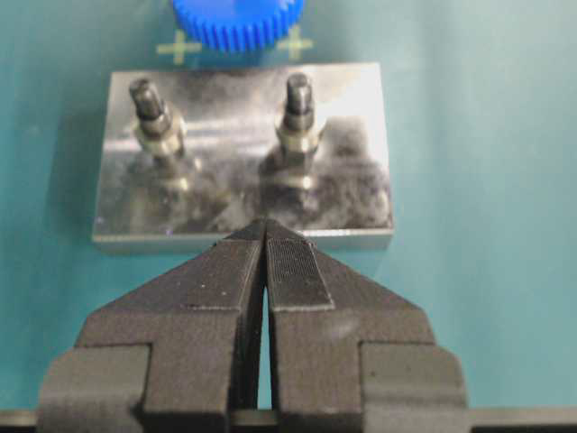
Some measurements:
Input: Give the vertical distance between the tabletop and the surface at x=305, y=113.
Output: approx. 2.4 inches
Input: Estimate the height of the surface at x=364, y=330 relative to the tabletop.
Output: approx. 8.3 inches
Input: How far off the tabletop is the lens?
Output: approx. 11.1 inches
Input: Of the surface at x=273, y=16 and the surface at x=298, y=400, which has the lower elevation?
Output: the surface at x=273, y=16
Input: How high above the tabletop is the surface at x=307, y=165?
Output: approx. 0.9 inches
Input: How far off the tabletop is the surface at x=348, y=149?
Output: approx. 0.9 inches
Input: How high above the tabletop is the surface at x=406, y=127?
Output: approx. 0.0 inches
